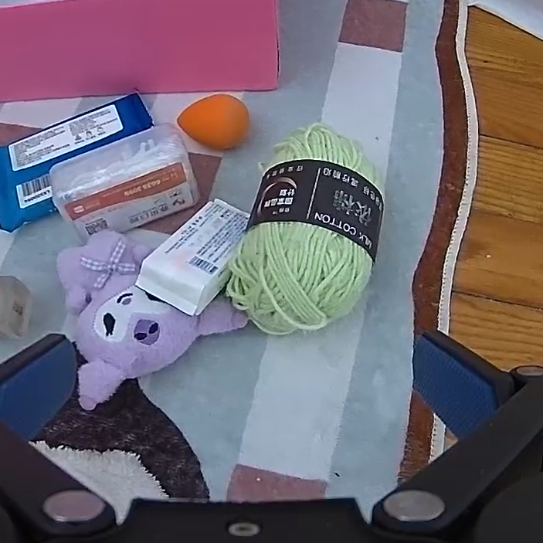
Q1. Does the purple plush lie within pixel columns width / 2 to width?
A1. no

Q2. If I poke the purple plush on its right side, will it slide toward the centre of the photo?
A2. no

